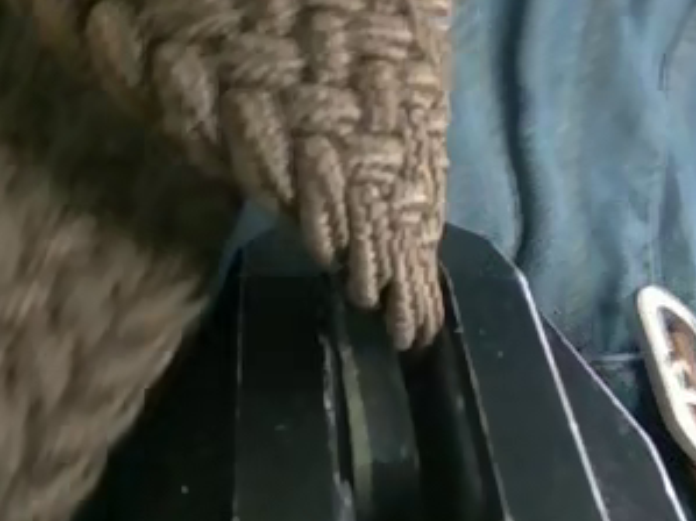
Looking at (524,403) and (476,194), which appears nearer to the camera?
(524,403)

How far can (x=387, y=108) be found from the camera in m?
0.062

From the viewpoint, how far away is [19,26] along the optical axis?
2.41 inches

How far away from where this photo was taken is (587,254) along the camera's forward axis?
0.149 metres

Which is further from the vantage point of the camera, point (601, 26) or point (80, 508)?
point (601, 26)

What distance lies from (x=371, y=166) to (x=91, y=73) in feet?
0.066

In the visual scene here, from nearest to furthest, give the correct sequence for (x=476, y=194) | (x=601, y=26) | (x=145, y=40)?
(x=145, y=40) < (x=476, y=194) < (x=601, y=26)

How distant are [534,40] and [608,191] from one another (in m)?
0.030

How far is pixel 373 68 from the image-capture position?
0.061 m

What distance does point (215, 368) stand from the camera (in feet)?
0.210

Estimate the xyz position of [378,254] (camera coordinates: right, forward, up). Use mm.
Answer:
(2, 64, 0)

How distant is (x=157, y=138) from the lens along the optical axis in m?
0.063

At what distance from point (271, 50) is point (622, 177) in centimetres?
11.8

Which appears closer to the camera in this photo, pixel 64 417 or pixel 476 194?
pixel 64 417

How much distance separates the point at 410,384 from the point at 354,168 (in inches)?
0.69

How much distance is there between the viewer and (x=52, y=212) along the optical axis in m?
0.061

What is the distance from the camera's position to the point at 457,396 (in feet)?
0.214

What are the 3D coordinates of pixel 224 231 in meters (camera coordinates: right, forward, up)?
(-0.009, 0.064, 0.002)

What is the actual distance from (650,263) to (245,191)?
0.385 feet

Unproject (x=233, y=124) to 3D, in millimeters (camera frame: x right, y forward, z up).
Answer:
(-8, 60, 9)

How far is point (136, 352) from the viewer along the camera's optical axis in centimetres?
6.2

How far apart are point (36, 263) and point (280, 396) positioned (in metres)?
0.018

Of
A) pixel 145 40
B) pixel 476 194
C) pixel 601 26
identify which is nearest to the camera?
pixel 145 40
